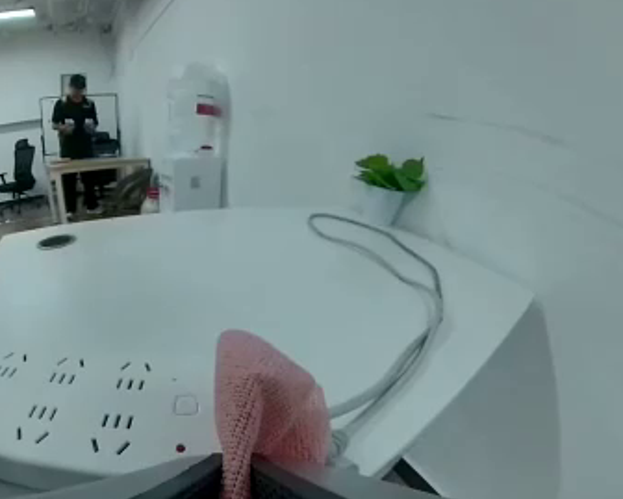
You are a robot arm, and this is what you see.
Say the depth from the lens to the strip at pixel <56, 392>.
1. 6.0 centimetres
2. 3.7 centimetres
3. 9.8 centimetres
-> 3.
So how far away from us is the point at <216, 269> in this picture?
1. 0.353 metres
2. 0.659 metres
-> 1.
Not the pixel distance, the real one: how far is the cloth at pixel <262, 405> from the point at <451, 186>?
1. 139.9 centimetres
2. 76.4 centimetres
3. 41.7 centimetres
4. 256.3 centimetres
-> 2.
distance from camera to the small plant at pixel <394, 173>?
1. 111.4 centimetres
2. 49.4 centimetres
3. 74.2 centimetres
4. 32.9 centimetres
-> 3.
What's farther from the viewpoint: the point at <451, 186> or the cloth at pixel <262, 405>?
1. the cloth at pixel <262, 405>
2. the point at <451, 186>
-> 2.
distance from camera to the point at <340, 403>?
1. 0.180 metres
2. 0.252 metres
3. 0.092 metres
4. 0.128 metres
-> 1.
